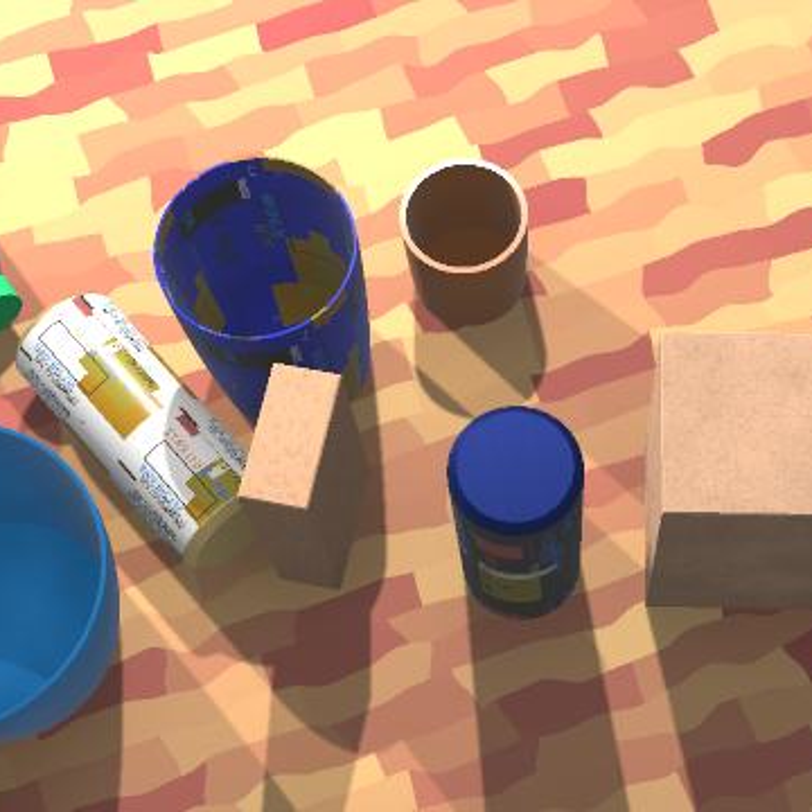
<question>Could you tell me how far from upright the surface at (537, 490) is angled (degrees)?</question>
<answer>90</answer>
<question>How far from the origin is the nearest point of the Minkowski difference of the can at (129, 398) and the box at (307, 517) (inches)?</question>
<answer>0.2</answer>
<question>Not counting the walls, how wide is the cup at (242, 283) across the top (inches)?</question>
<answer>3.2</answer>
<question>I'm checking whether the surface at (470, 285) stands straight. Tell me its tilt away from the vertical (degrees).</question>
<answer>1</answer>
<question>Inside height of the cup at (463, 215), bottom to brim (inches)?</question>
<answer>2.3</answer>
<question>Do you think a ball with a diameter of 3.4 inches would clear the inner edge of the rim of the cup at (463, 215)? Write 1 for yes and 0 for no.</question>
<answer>0</answer>
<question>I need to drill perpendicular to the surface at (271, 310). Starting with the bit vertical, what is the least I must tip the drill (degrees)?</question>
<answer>0</answer>
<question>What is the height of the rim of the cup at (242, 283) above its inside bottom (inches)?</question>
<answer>4.4</answer>
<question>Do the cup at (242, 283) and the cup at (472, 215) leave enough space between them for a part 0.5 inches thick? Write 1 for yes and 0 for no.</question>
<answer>1</answer>
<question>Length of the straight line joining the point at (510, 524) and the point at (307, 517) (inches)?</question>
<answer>3.4</answer>
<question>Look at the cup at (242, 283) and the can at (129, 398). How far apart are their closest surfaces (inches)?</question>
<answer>0.4</answer>
